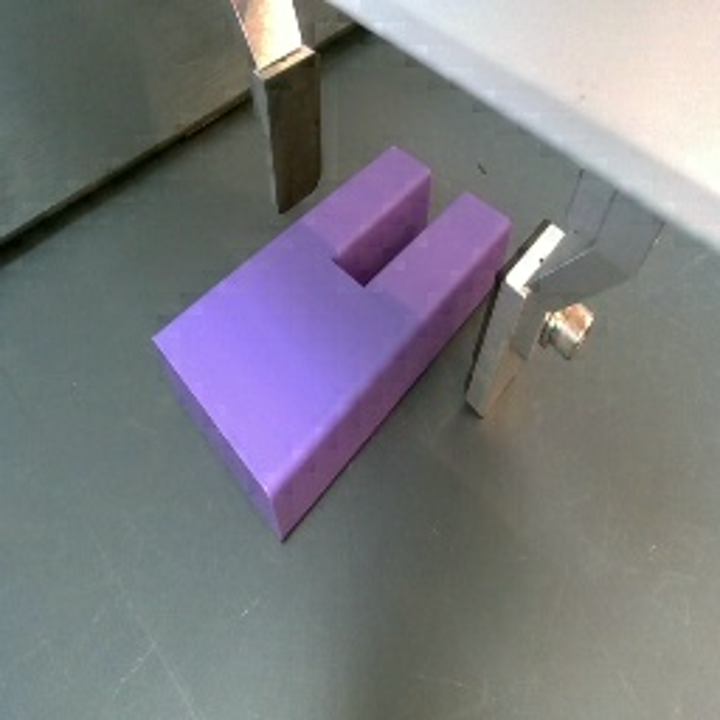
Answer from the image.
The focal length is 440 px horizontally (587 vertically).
Question: i need the depth for the point at (x=66, y=468)
Answer: 0.123 metres

Question: Which object, the point at (x=510, y=203) or the point at (x=364, y=102), has more distance to the camera?
Answer: the point at (x=364, y=102)

Question: Range to the point at (x=696, y=516)?
Answer: 0.113 metres

Question: Estimate depth: the point at (x=344, y=68).
Answer: 0.242 metres

Question: What is the depth value of the point at (x=603, y=622)?
Answer: 0.101 metres

